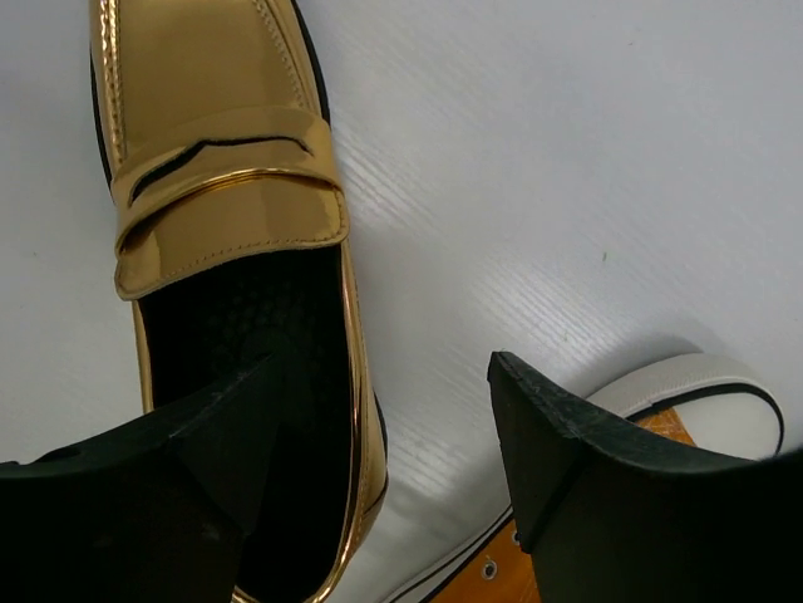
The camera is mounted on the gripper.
How far does the hand have to reach forward to get level with the gold loafer seen at <227, 189>? [cm]
4.5
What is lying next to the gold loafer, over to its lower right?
An orange and white sneaker is next to the gold loafer, partly hidden by the gripper.
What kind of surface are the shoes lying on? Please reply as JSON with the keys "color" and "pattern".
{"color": "white", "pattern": "faint wood grain"}
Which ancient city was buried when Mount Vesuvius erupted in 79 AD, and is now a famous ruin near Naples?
Pompeii was buried by the eruption of Mount Vesuvius in 79 AD.
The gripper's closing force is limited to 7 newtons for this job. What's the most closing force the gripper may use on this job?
The gripper may use at most 7 newtons of closing force.
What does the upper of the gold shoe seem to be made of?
Shiny metallic leather or faux leather
